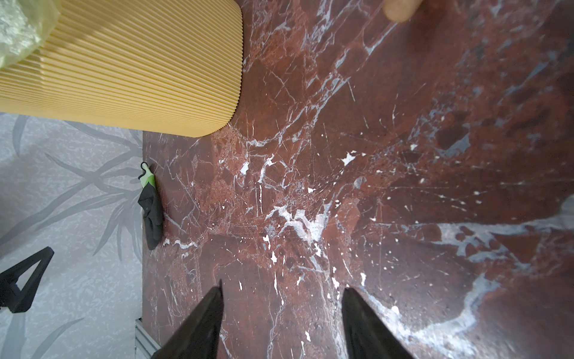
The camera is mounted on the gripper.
**Question:** camera to the point at column 199, row 15 distance pls
**Answer:** That's 251 mm.

**Question:** How far back from the lens is the point at column 424, row 27?
**Answer:** Around 153 mm.

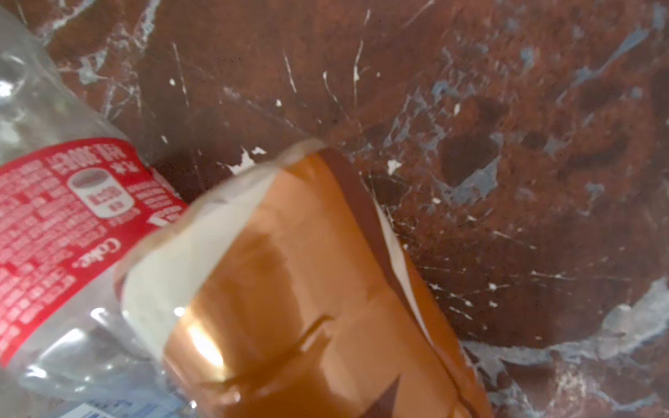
**Question:** camera to the point at column 642, row 82 distance pls
**Answer:** That's 88 mm.

**Question:** How far back from the lens is the point at column 590, row 213?
**Answer:** Around 95 mm.

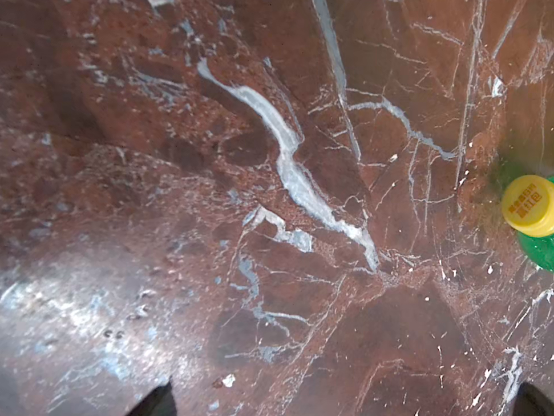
**Question:** camera to the point at column 348, row 402 distance pls
**Answer:** That's 226 mm.

**Question:** How far back from the lens is the point at column 247, row 370?
**Answer:** Around 181 mm.

